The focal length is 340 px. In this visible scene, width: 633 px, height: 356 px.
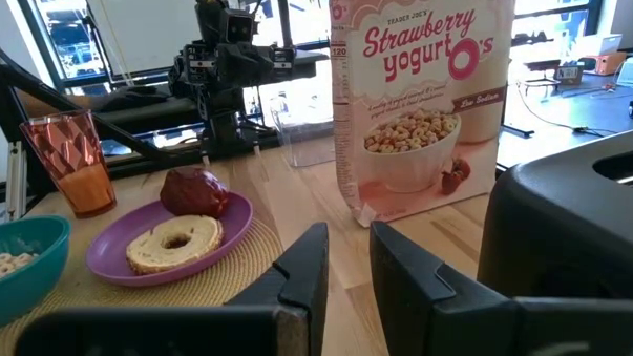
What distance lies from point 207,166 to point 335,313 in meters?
0.479

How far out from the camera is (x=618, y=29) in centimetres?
395.6

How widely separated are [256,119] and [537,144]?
262.0 cm

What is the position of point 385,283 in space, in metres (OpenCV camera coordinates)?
(0.018, 0.027, 0.087)

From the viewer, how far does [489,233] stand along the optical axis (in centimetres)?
16.0

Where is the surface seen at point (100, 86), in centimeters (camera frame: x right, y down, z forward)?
(-193.6, -81.7, 304.2)

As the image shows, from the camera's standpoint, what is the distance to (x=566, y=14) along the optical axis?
3.977 meters

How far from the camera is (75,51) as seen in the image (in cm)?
296.9

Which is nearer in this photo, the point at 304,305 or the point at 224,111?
the point at 304,305

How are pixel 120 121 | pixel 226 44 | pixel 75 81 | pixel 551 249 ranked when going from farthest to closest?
1. pixel 75 81
2. pixel 120 121
3. pixel 226 44
4. pixel 551 249

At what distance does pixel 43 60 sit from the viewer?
2944 millimetres

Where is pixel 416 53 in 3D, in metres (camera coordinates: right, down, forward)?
(0.103, -0.129, 0.352)

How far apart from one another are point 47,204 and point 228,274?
46.6cm

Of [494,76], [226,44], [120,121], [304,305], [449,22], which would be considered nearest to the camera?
[304,305]

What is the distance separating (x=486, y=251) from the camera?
16.3 cm

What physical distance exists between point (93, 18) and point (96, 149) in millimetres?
2988

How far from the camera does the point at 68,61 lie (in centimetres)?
299.0

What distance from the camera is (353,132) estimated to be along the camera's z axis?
0.375m

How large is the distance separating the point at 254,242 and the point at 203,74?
0.288m

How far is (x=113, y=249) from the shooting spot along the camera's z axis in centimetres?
41.4

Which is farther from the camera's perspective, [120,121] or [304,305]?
[120,121]

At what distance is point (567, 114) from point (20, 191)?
12.690 feet

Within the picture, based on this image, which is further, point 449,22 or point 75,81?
point 75,81
